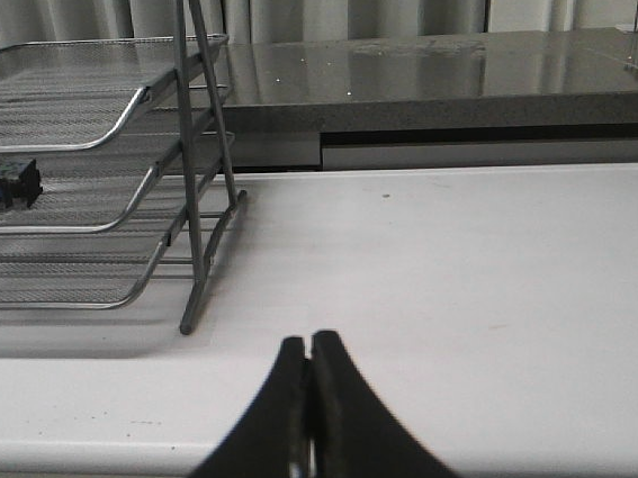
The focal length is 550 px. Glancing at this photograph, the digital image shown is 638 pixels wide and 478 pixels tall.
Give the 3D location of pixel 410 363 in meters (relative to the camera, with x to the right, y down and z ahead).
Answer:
(0.064, 0.088, 0.391)

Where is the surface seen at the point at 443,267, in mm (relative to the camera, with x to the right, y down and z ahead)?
(115, 26, 508)

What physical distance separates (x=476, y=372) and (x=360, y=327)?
0.305 ft

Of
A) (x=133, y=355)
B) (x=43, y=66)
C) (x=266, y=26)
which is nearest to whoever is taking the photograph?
(x=133, y=355)

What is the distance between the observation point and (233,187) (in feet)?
2.025

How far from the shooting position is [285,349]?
0.339 ft

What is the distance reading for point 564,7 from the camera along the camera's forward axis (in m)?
1.187

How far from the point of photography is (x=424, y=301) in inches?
18.06

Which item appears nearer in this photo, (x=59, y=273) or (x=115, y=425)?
(x=115, y=425)

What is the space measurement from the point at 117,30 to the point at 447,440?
1.202 m

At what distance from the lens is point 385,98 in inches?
27.59

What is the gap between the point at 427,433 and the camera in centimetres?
33.6

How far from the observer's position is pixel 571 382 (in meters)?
0.369

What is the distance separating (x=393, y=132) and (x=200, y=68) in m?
0.291

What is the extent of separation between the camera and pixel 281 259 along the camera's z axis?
21.10 inches

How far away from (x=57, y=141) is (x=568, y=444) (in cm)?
37.7

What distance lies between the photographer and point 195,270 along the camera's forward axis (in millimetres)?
479

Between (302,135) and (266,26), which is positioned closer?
(302,135)

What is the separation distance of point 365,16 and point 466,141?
2.172 ft

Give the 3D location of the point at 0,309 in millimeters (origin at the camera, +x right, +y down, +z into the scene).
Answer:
(-249, 55, 434)

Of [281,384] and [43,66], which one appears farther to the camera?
[43,66]

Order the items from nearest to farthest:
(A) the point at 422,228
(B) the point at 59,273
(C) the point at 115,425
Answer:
(C) the point at 115,425
(B) the point at 59,273
(A) the point at 422,228

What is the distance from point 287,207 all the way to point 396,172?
17.0cm
